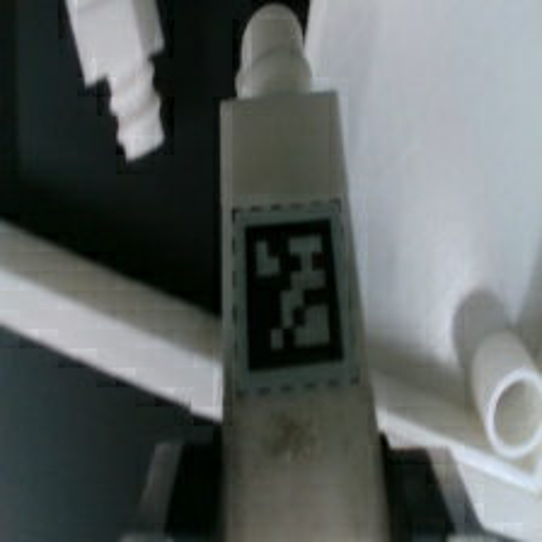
**Distance of pixel (64,136) from the lens? Round it. Don't use digits.**
twenty-two centimetres

**What distance separates pixel (54,221) from the camera? Round it. Don't use digits.**
twenty-three centimetres

**Under 10 centimetres from the camera, pixel (32,352)? (Y/N)**
N

